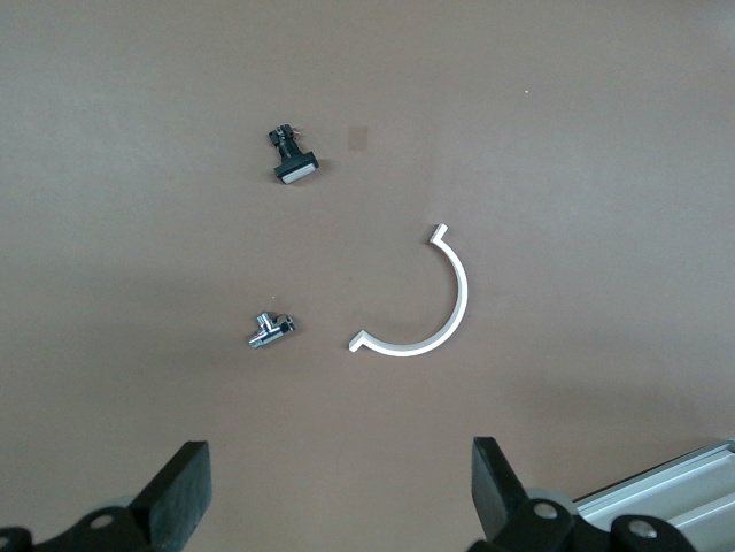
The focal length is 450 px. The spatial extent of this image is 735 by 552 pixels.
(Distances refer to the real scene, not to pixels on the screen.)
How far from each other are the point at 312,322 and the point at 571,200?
36.2cm

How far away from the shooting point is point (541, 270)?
0.57 m

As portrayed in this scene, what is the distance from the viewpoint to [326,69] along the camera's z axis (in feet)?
1.74

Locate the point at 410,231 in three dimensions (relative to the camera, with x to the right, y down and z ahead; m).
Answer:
(0.049, -0.062, 0.558)

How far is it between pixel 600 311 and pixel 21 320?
29.14 inches

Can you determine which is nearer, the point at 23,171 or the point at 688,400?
the point at 23,171

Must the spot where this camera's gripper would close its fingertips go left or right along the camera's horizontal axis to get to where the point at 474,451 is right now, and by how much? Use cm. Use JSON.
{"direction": "right", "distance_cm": 4.4}

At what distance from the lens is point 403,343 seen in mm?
575

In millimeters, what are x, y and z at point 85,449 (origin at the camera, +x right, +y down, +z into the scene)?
(-374, 220, 578)

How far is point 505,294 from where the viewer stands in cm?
57.2

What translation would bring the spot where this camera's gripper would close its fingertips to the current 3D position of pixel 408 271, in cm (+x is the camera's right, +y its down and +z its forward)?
(5.7, -7.4, 40.0)

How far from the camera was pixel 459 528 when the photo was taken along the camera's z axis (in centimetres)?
61.0

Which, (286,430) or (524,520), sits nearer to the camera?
(524,520)

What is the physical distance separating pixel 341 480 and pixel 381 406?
0.12 meters

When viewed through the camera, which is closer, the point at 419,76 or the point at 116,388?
the point at 419,76

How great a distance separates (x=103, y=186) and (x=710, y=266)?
2.546ft

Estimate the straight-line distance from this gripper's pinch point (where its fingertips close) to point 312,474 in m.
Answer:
0.48

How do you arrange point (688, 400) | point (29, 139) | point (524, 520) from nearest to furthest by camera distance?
point (524, 520) → point (29, 139) → point (688, 400)

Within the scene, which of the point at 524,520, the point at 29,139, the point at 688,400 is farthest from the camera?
the point at 688,400

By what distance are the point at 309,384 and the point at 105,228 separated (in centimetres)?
32.0

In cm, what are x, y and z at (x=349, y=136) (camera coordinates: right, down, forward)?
(-2.6, -17.6, 54.1)

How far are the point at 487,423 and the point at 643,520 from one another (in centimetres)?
52.3

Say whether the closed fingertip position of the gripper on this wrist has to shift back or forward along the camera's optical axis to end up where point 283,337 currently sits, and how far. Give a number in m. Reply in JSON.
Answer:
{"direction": "forward", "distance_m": 0.406}

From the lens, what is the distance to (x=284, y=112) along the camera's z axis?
0.54 m

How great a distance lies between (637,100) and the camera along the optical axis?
0.55 metres

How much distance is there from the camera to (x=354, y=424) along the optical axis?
1.926 feet

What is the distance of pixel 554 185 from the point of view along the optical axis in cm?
55.7
